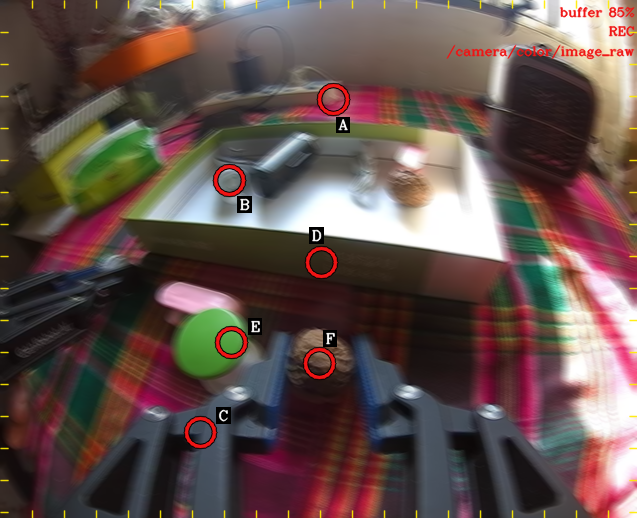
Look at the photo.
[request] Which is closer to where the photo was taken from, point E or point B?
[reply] Point E
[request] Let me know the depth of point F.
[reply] Approximately 4.0 inches
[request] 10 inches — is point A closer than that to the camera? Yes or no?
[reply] No
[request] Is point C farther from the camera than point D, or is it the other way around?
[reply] Point D
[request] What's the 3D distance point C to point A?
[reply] Approximately 18.0 inches
